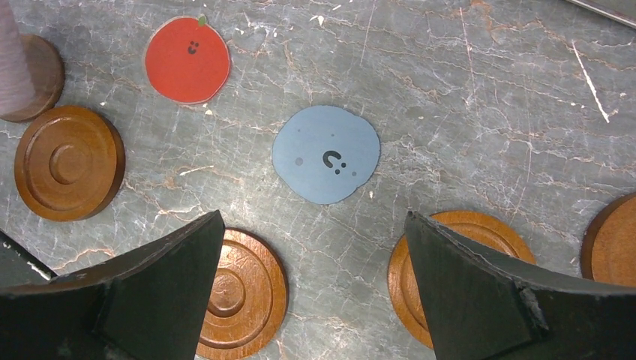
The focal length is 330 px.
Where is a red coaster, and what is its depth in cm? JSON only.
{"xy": [186, 59], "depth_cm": 29.9}
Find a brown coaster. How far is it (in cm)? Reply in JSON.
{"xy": [69, 165], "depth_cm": 30.4}
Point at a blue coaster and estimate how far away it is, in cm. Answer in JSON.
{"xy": [325, 149], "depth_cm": 27.3}
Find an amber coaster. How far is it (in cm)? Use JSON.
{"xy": [473, 224], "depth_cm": 24.5}
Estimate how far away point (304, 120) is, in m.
0.278
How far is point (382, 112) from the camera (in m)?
0.270
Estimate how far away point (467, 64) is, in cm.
26.2
